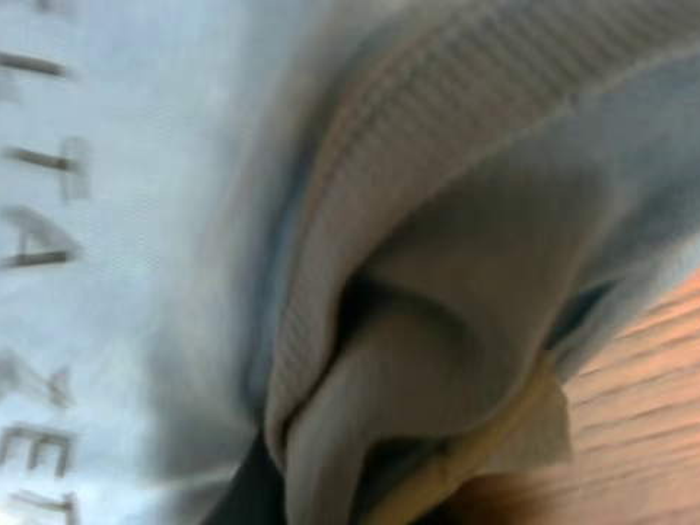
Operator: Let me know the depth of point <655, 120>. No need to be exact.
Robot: 8 cm
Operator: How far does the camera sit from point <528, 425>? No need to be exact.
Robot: 9 cm
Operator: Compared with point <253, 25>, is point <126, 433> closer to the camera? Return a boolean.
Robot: False
